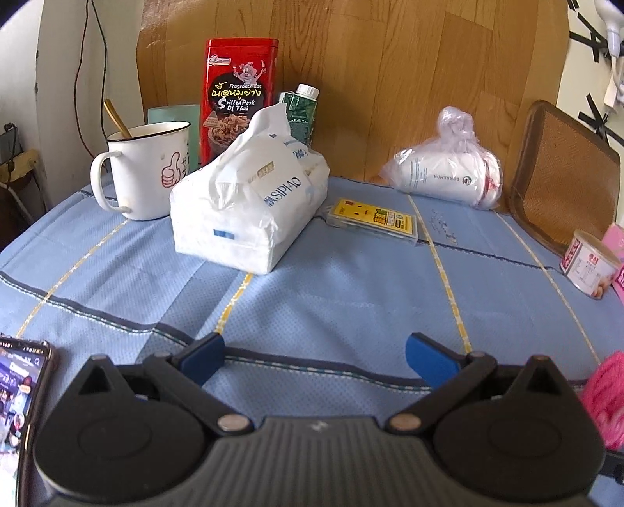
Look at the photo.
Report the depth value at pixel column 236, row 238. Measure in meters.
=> Depth: 0.187 m.
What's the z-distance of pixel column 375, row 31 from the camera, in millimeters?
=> Approximately 326 mm.
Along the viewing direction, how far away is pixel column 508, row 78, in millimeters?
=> Somewhere near 337 mm.
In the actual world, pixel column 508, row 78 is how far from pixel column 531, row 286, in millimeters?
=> The distance is about 373 mm.
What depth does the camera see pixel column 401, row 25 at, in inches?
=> Somewhere near 12.4 in.
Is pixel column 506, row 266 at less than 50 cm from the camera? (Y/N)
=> Y
